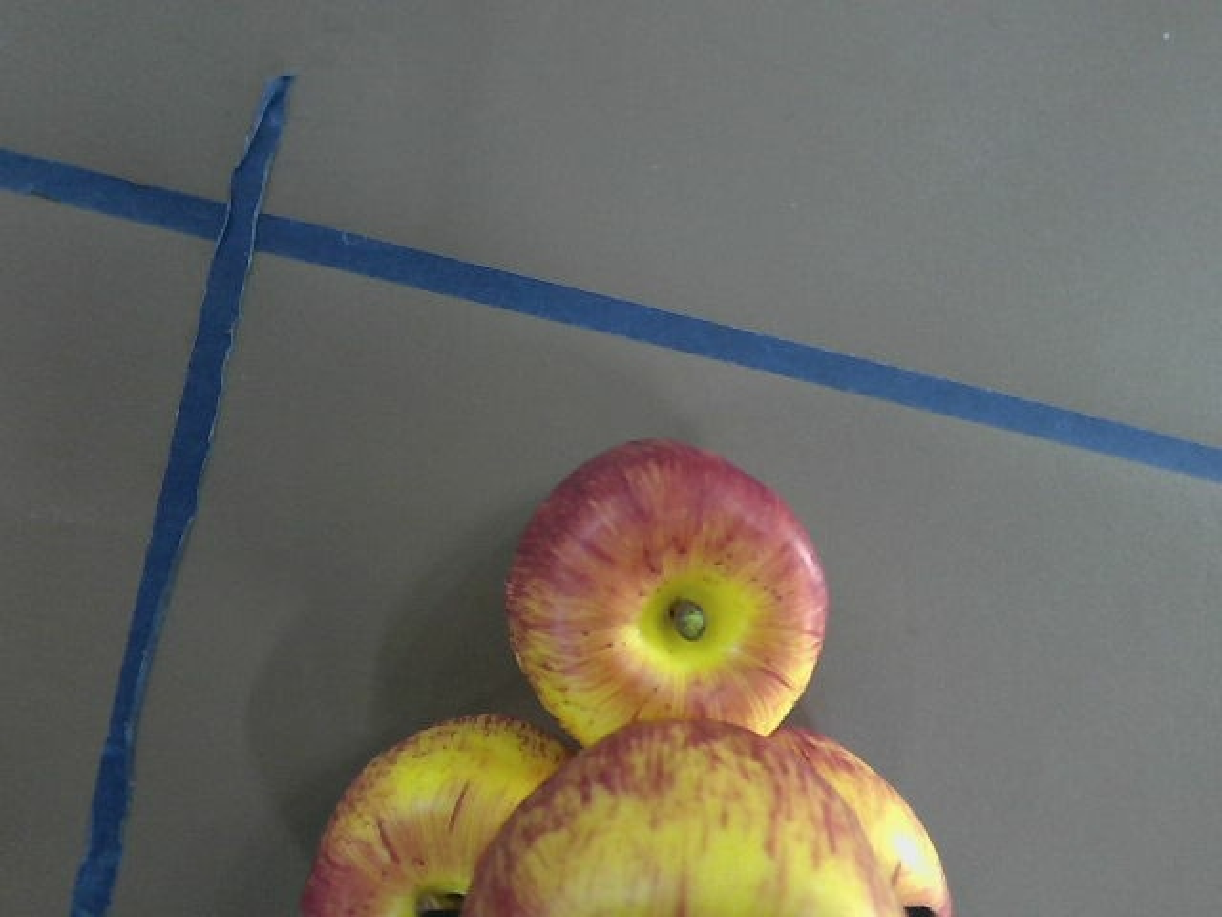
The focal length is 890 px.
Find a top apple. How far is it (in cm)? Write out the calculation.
Position in the image: (669, 591)
Edges: (506, 599), (824, 578)
Size in pixels = √((824 - 506)² + (599 - 578)²) = 319 px
Physical size ≈ 6.7 cm
Depth = focal length · physical size / size in pixels = 890 · 6.7 / 319 = 18.7 cm
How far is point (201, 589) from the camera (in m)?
0.221
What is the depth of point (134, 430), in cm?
21.9
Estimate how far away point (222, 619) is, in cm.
22.2
